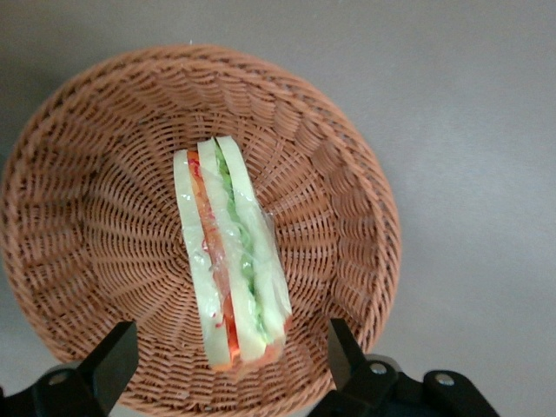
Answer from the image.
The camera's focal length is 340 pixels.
<question>I need the actual distance from point (508, 82) to the sandwich at (230, 256), not the on-screen one. Report lengths in inches.</question>
<answer>9.5 inches</answer>
<question>What is the direct line distance between point (400, 306) and point (135, 394) (inches)?</question>
<answer>9.4 inches</answer>
<question>Estimate the camera's range to point (135, 394). Report lengths in inches.</question>
<answer>11.0 inches</answer>
<question>Point (384, 150) from point (89, 228), distance (inches)?</question>
<answer>10.0 inches</answer>
